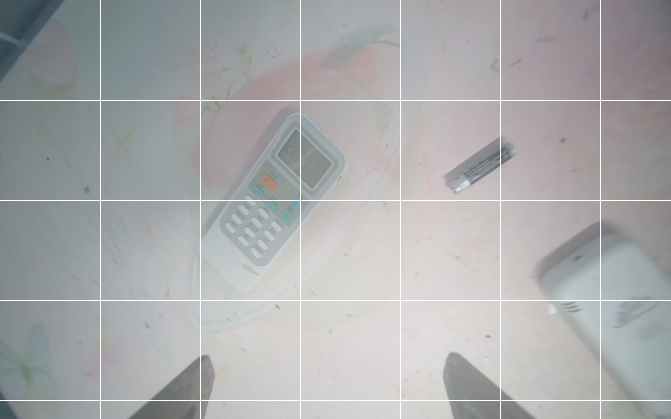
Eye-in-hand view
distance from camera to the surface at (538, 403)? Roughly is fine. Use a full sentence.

The distance from the camera to the surface at (538, 403) is 180 millimetres.

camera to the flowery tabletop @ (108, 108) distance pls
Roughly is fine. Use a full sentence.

From the lens, the flowery tabletop @ (108, 108) is about 210 millimetres away.

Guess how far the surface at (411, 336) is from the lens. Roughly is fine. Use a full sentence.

The distance between the camera and the surface at (411, 336) comes out to 191 millimetres.

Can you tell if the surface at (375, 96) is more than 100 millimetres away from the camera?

yes

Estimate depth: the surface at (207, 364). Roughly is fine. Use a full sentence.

From where the picture was taken, the surface at (207, 364) is about 89 millimetres away.

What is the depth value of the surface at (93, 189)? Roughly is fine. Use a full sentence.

The estimated depth of the surface at (93, 189) from the camera is 226 millimetres.

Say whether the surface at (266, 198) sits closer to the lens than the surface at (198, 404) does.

no

